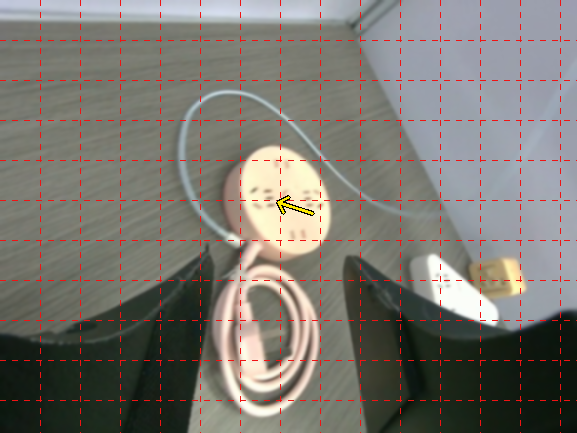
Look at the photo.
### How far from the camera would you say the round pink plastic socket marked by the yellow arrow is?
30.1 cm

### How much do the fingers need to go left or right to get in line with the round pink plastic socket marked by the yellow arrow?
0.5 cm to the left

